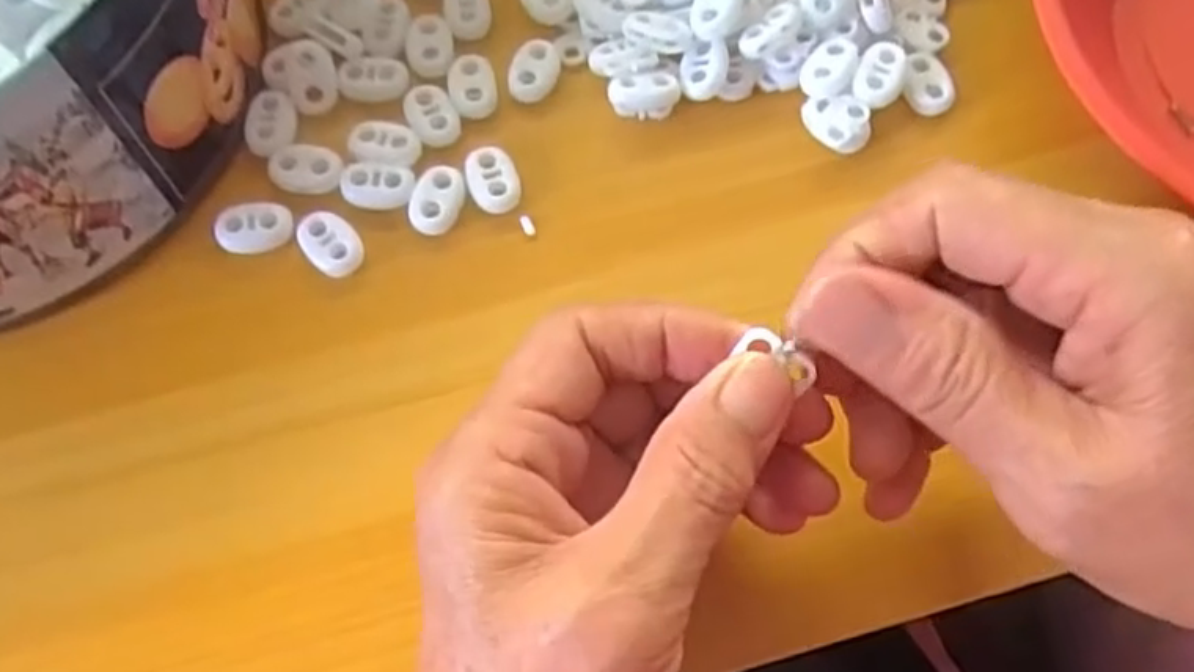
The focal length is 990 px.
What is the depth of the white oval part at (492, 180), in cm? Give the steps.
Edge pixels: (492, 146), (492, 214)
Real span ≈ 2.1 cm
Span in the image = 214 - 146 = 68 px
Depth = focal length × real span / span in the image = 990 × 2.1 / 68 = 30.6 cm
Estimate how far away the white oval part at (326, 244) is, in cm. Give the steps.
Edge pixels: (304, 217), (357, 270)
Real span ≈ 2.2 cm
Span in the image = √((357 - 304)² + (270 - 217)²) = 75 px
Depth = focal length × real span / span in the image = 990 × 2.2 / 75 = 29.0 cm
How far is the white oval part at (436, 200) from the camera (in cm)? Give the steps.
Edge pixels: (436, 166), (436, 236)
Real span ≈ 2.1 cm
Span in the image = 236 - 166 = 70 px
Depth = focal length × real span / span in the image = 990 × 2.1 / 70 = 29.7 cm
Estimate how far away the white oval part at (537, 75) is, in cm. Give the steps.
Edge pixels: (534, 39), (534, 103)
Real span ≈ 2.1 cm
Span in the image = 103 - 39 = 64 px
Depth = focal length × real span / span in the image = 990 × 2.1 / 64 = 32.5 cm
